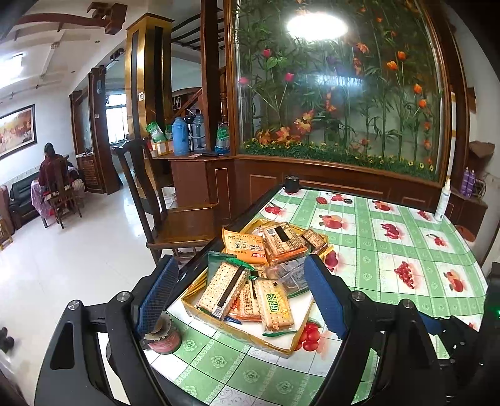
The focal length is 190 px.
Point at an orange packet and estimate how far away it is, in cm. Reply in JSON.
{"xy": [245, 247], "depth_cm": 36.9}
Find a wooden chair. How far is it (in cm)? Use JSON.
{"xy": [175, 215], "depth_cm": 117.2}
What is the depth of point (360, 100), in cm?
102.7
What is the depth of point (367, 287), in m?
0.29
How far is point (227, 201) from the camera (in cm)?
170.3
